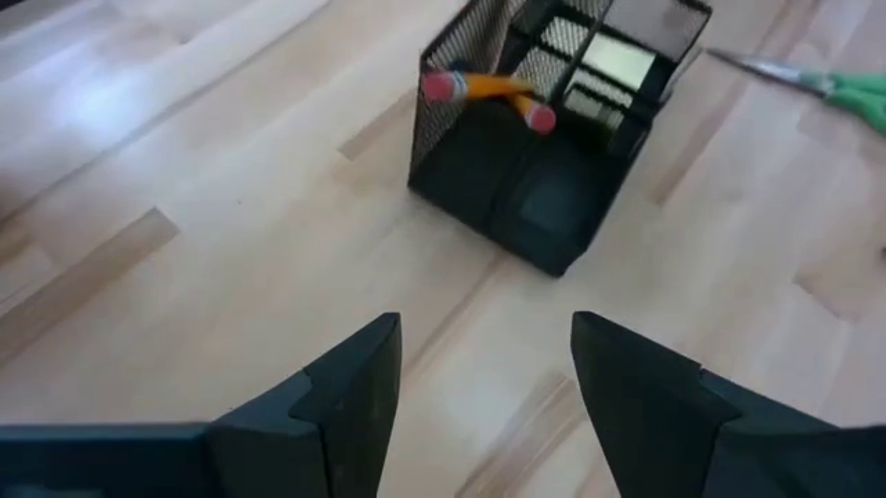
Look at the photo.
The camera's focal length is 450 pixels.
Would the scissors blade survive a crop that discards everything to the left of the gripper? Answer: yes
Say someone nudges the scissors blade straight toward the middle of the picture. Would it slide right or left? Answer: left
